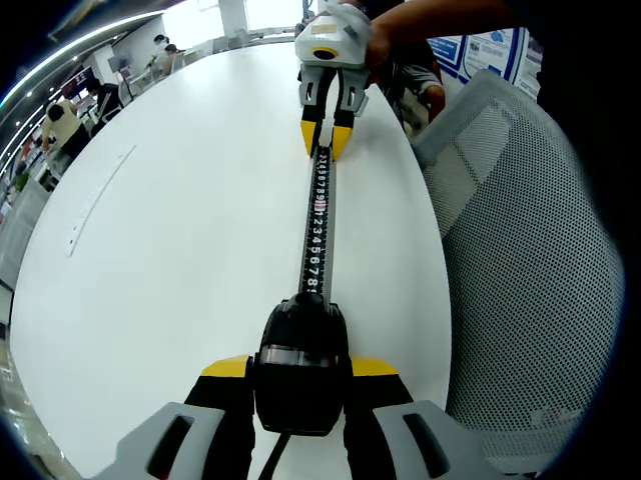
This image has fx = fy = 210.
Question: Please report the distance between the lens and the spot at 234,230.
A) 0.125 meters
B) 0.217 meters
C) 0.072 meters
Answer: B

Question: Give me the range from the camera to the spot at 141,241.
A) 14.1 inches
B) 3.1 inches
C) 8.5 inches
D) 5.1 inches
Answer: C

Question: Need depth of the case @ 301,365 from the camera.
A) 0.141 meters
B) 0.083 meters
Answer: B

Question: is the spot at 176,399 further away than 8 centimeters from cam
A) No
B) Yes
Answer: B

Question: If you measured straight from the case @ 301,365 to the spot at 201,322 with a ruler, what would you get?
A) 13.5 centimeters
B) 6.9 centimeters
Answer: A

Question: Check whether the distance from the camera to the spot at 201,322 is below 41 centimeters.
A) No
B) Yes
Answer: B

